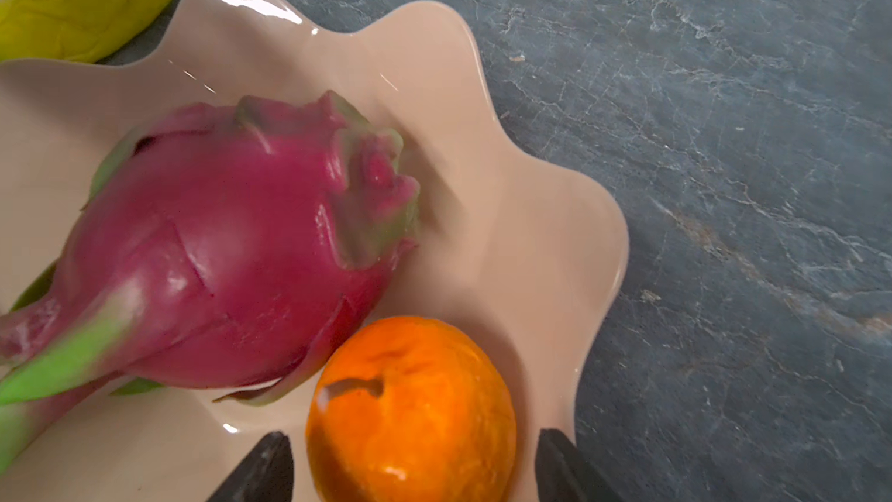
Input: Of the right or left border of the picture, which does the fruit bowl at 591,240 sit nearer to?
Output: right
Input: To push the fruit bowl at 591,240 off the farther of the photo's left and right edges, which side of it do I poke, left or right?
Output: right
